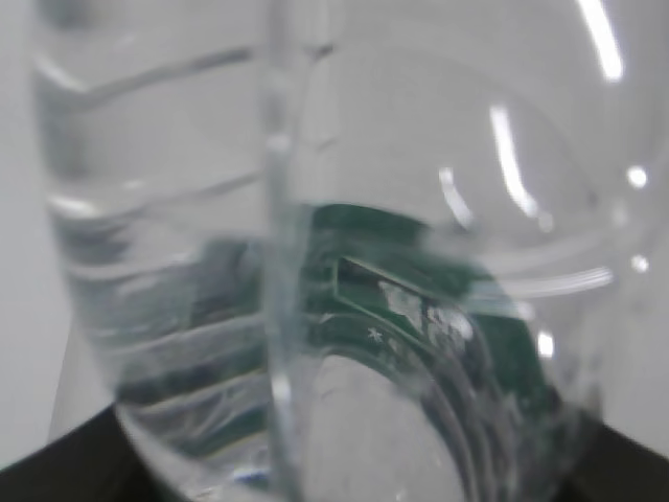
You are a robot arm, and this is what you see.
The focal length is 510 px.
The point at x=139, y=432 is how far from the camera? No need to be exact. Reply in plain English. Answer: The camera is separated from the point at x=139, y=432 by 8 cm.
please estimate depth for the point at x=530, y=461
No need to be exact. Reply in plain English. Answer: Looking through the camera, the point at x=530, y=461 is about 7 cm away.
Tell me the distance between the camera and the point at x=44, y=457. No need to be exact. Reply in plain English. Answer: Measured from the camera, the point at x=44, y=457 is 7 cm away.
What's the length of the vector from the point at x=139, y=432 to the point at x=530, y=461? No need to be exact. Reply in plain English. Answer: The Euclidean distance from the point at x=139, y=432 to the point at x=530, y=461 measures 6 cm.
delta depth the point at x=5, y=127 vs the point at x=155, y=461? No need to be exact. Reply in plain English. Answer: Relative to the camera, the point at x=5, y=127 is deeper than the point at x=155, y=461 by 28 cm.
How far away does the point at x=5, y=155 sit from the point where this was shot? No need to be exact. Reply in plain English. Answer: Looking through the camera, the point at x=5, y=155 is about 35 cm away.
